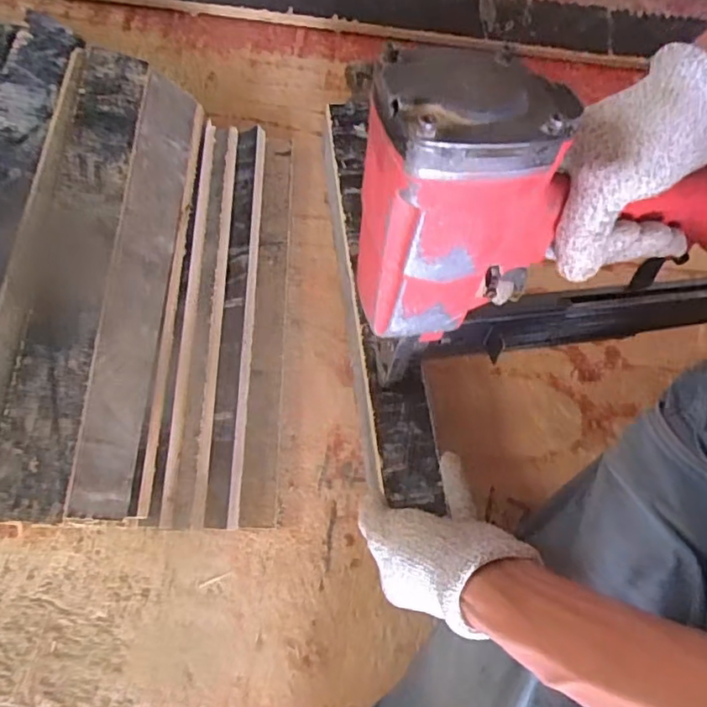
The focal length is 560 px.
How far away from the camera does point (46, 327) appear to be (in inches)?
15.68

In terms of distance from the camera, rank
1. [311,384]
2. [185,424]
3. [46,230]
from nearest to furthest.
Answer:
[46,230]
[185,424]
[311,384]

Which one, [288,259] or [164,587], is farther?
[288,259]

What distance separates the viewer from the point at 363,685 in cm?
44.8

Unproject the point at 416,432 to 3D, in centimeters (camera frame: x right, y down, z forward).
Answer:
(4.9, 6.3, 44.5)

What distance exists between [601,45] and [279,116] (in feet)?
1.182

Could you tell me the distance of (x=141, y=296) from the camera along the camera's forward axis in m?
0.444

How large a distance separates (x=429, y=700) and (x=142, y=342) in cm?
33.4

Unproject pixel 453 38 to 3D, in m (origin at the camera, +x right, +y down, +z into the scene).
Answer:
(0.107, -0.340, 0.610)

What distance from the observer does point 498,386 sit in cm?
52.2

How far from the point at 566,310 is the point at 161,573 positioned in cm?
38.2

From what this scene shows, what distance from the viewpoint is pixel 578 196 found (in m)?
0.290

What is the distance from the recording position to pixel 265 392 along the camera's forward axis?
0.494m

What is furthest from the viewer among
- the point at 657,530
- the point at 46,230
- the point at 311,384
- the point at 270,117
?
the point at 270,117

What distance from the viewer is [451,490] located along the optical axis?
16.98 inches

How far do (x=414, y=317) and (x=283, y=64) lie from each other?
42.1 cm

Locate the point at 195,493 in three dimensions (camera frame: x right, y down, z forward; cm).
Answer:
(-12.7, 11.2, 45.2)

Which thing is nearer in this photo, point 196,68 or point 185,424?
point 185,424

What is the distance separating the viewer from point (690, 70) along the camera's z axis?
277mm

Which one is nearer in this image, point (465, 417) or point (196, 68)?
point (465, 417)

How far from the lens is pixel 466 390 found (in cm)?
52.1

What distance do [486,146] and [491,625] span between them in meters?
0.247

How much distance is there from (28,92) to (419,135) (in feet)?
1.220
